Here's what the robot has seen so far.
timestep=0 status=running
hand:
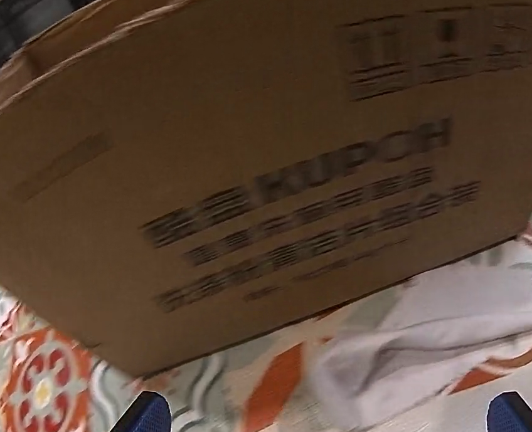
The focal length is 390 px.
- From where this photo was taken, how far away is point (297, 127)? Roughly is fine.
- 105 millimetres.
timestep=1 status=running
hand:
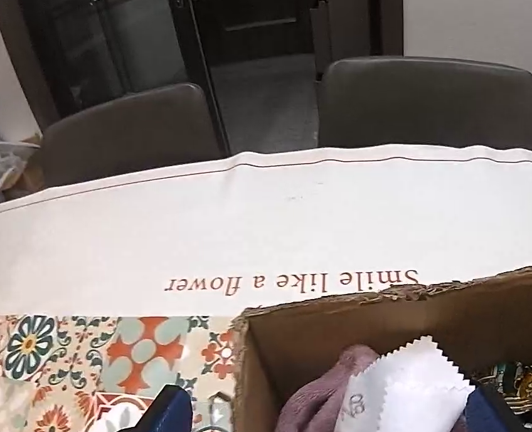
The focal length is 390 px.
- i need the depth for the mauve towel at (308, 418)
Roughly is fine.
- 180 millimetres.
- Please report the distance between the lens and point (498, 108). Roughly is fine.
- 525 millimetres.
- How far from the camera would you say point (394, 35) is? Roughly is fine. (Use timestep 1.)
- 1160 millimetres.
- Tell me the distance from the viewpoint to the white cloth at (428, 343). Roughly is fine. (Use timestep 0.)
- 146 millimetres.
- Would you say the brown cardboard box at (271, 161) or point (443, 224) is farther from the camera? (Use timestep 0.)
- Point (443, 224).
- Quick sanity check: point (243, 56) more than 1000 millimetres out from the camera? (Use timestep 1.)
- Yes.
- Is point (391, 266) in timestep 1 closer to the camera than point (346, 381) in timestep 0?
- No.
